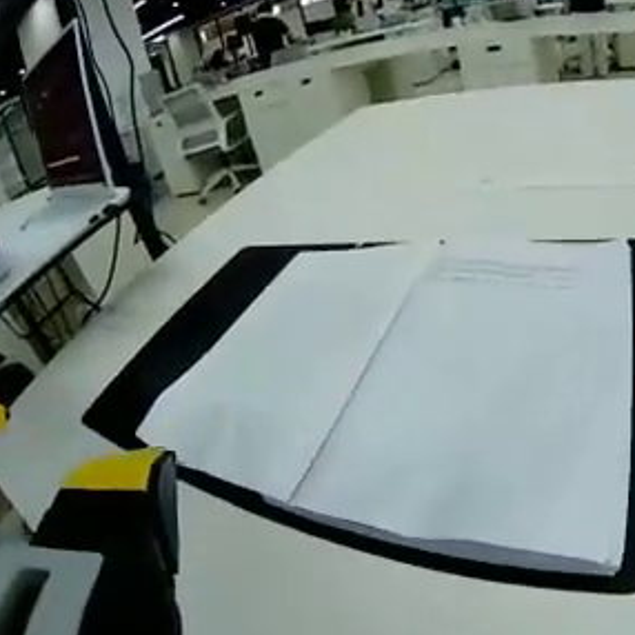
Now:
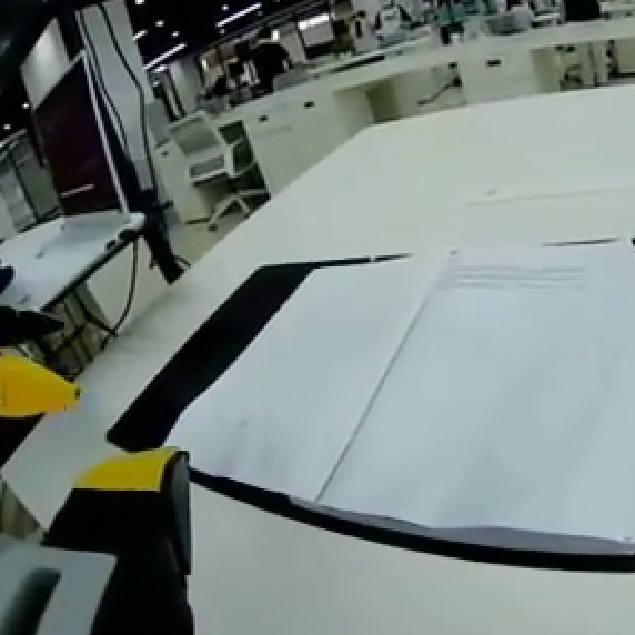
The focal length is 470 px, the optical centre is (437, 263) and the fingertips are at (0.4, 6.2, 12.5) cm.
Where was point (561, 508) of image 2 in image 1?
[543, 520]
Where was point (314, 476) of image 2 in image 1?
[288, 473]
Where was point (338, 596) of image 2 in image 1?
[312, 601]
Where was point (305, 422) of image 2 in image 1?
[281, 416]
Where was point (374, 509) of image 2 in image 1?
[348, 513]
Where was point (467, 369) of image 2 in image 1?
[451, 368]
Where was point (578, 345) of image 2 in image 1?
[566, 348]
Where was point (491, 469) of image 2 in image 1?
[472, 472]
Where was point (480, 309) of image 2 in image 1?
[467, 305]
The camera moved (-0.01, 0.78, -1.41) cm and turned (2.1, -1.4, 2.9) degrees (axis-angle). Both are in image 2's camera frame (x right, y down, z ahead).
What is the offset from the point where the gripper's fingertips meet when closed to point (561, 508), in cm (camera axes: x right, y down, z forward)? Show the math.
Match in image 1: (543, 520)
Lens distortion: too large to triangulate
Depth by eye ≈ 21.2 cm
Right of the camera ≈ 6.3 cm
Down from the camera ≈ 12.6 cm
From the fingertips = (right, down, depth) − fingertips = (6.3, 12.6, 21.2) − (0.4, 6.2, 12.5) = (5.9, 6.4, 8.7) cm
Between the fingers? no
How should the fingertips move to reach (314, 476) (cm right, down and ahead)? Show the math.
Match in image 1: (288, 473)
Lens distortion: too large to triangulate
Depth by eye ≈ 27.6 cm
Right of the camera ≈ -8.0 cm
Down from the camera ≈ 13.8 cm
From the fingertips = (right, down, depth) − fingertips = (-8.0, 13.8, 27.6) − (0.4, 6.2, 12.5) = (-8.4, 7.6, 15.1) cm
Between the fingers? no
